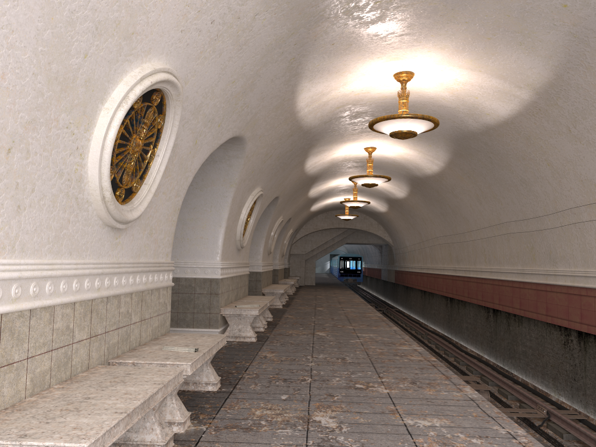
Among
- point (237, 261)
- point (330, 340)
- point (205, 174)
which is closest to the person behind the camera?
point (205, 174)

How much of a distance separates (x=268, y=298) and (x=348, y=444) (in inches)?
278

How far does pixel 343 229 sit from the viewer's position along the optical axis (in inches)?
1082

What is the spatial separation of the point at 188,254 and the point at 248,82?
11.5ft

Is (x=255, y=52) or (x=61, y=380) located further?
(x=255, y=52)

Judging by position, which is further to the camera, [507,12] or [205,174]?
[205,174]

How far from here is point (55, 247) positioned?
9.78 feet

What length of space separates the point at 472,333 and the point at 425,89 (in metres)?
8.04

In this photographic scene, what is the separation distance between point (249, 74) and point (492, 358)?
9.78 meters

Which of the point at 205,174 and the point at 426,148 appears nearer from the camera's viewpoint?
the point at 205,174

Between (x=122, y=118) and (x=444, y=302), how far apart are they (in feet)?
49.7

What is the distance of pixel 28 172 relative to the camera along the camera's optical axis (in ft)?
8.57

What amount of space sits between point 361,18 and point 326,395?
12.8 feet

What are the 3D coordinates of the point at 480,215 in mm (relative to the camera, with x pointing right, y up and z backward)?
(4259, 197, -12049)

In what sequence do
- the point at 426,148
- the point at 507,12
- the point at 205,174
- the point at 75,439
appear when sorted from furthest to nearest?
the point at 426,148 → the point at 205,174 → the point at 507,12 → the point at 75,439

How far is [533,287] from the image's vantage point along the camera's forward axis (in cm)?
973

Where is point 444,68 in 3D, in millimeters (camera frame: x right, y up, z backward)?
(2040, 2146, -7166)

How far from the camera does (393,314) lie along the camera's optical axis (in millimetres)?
23001

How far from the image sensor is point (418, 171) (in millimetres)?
13511

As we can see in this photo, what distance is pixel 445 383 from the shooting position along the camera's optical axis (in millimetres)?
5501

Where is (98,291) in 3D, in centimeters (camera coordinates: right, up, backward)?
(-138, -47, -357)

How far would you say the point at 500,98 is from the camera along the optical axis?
7439mm

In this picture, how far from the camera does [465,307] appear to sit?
14.5 m
